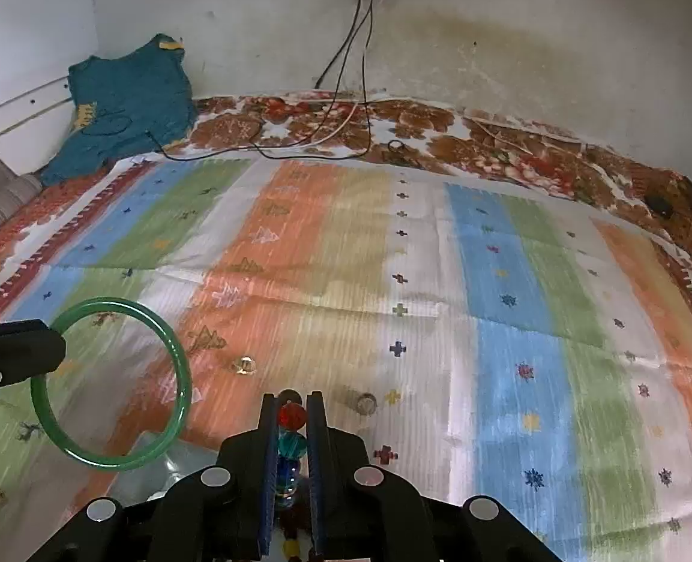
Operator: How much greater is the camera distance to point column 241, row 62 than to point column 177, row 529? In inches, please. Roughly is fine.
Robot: Along the viewing axis, point column 241, row 62 lies beyond point column 177, row 529 by 35 inches.
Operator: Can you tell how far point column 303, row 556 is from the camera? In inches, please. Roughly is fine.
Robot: From the viewpoint of this photo, point column 303, row 556 is 8 inches away.
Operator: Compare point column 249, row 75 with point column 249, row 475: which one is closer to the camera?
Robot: Checking point column 249, row 75 against point column 249, row 475, the one with less depth is point column 249, row 475.
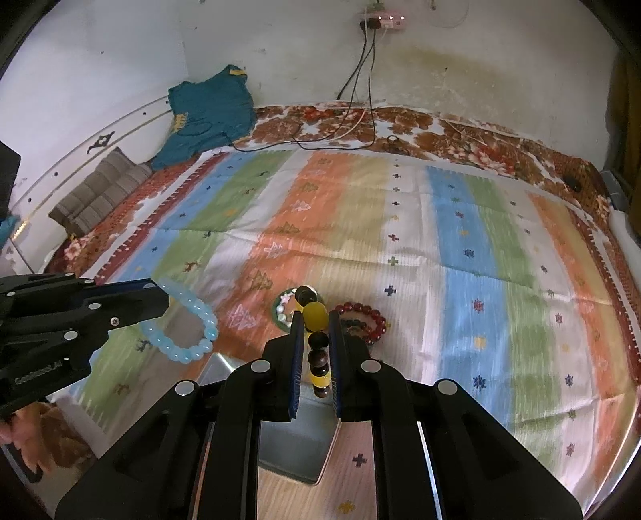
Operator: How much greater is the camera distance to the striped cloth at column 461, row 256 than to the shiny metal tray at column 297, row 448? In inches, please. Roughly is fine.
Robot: Along the viewing axis, the striped cloth at column 461, row 256 lies beyond the shiny metal tray at column 297, row 448 by 7 inches.
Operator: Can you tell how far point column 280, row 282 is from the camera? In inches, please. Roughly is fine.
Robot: From the viewpoint of this photo, point column 280, row 282 is 14 inches away.
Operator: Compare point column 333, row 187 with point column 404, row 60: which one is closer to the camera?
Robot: Checking point column 333, row 187 against point column 404, row 60, the one with less depth is point column 333, row 187.
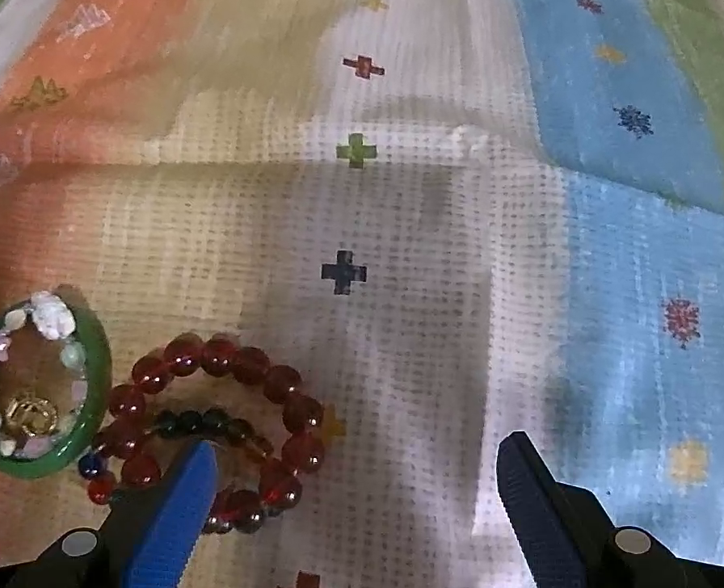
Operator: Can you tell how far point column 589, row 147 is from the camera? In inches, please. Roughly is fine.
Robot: From the viewpoint of this photo, point column 589, row 147 is 8 inches away.
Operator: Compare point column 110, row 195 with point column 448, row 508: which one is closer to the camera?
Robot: Checking point column 110, row 195 against point column 448, row 508, the one with less depth is point column 448, row 508.
